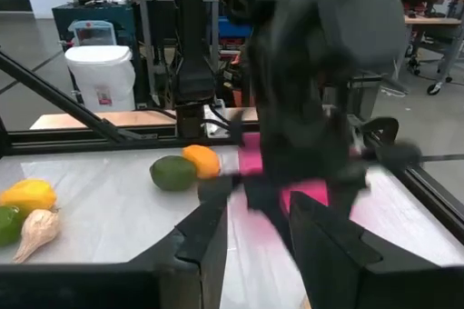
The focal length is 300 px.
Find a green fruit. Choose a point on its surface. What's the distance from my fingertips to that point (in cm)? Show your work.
Where the fingertips would meet: at (261, 202), depth ≈ 10.9 cm
Green fruit: at (172, 170), depth ≈ 45.8 cm
Forward = object depth − fingertip depth = 45.8 − 10.9 = 34.9 cm
Right of the fingertips ≈ -10.3 cm
Down from the fingertips ≈ 0.9 cm
Distance = √(forward² + right² + down²) = √(34.9² + (-10.3)² + 0.9²) = 36.4 cm
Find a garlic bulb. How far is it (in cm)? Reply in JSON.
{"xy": [40, 232], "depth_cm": 36.0}
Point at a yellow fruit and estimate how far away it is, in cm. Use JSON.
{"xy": [199, 154], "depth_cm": 48.2}
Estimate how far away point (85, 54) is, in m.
2.28
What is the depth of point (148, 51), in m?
2.81
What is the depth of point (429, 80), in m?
3.55
